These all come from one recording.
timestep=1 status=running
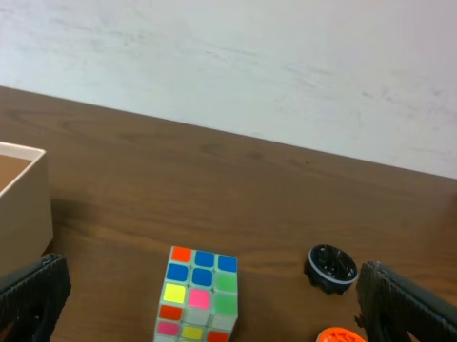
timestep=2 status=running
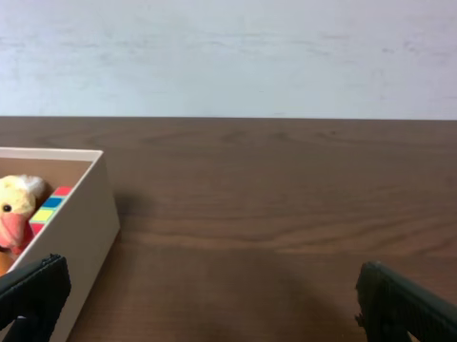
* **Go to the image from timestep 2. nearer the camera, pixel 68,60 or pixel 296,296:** Pixel 296,296
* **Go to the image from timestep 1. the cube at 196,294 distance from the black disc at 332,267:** 6.7 in
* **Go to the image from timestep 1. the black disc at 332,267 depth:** 12.9 in
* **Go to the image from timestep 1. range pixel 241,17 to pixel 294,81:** 5.5 in
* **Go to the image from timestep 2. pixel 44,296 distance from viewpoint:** 3.2 in
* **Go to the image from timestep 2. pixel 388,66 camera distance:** 21.6 in
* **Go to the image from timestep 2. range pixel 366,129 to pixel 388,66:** 4.4 in
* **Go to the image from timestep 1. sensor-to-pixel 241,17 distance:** 19.7 in
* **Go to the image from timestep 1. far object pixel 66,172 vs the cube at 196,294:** Pixel 66,172
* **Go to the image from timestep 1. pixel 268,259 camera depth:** 13.6 in
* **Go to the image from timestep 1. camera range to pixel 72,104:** 22.2 in
